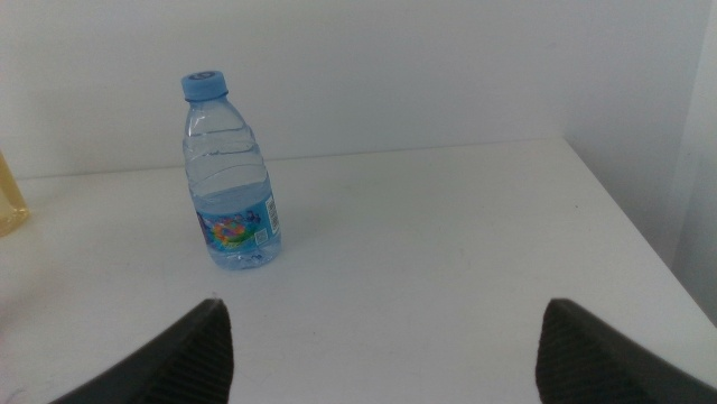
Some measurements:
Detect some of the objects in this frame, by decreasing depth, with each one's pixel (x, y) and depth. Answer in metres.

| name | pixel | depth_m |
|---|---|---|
| yellow bottle | [14, 209] | 0.573 |
| clear plastic water bottle | [230, 186] | 0.414 |

